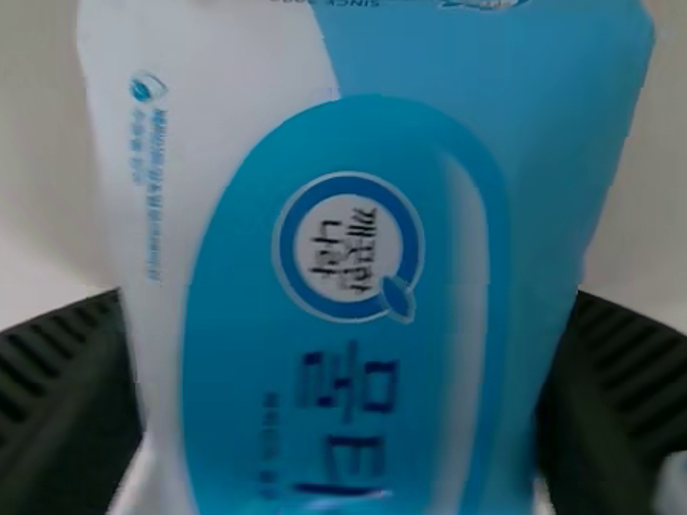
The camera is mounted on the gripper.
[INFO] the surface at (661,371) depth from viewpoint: 8.1 cm
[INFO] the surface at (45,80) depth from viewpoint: 13.3 cm
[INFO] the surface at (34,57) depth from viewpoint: 13.2 cm
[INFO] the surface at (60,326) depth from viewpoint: 9.8 cm
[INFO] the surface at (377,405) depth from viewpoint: 8.0 cm
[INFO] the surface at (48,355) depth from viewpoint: 9.1 cm
